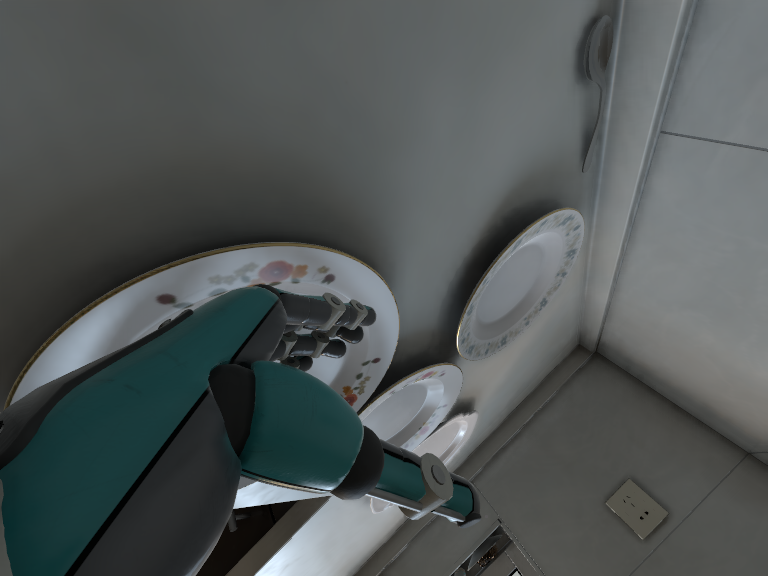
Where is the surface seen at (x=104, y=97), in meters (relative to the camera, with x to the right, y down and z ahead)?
(-0.109, -0.074, 0.116)

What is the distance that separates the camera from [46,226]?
127 mm

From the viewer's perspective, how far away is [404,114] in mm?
190

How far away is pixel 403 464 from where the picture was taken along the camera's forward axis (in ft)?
0.232

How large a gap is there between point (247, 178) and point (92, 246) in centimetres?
7.7

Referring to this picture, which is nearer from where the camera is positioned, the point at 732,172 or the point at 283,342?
the point at 283,342

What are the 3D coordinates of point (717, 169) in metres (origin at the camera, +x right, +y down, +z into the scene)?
(0.326, -0.116, 0.292)

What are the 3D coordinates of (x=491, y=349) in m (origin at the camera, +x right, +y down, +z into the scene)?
(0.160, 0.091, 0.443)

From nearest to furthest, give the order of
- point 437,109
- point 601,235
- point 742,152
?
point 437,109 → point 742,152 → point 601,235

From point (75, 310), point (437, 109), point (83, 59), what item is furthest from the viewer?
point (437, 109)

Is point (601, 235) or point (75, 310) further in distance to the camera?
point (601, 235)

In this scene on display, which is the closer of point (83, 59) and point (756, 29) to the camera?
point (83, 59)

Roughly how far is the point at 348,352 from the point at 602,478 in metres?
0.891

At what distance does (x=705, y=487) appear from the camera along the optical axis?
0.688m

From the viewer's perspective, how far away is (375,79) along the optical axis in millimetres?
168

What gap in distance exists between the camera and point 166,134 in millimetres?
132

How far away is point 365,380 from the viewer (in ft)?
0.978

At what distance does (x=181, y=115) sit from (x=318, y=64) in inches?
2.73

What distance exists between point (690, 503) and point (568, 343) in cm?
41.7

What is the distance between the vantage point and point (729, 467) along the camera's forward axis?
0.685 meters

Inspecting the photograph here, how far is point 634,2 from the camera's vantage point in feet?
0.768

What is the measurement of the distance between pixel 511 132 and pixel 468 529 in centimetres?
102.9

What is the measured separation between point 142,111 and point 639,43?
36.5cm
